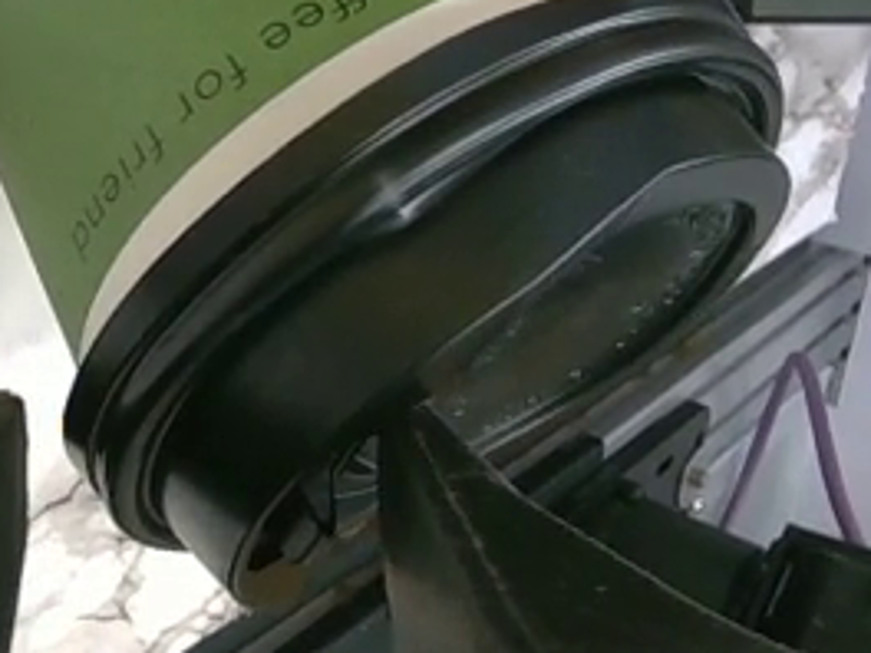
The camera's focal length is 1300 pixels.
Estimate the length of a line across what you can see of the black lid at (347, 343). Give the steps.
True size ≈ 8.4 cm
Edge pixels: (113, 508), (764, 52)
Size in the image = √((764 - 113)² + (508 - 52)²) = 795 px
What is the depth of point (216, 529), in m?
0.131
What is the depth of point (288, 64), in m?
0.127
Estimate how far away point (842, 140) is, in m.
0.636
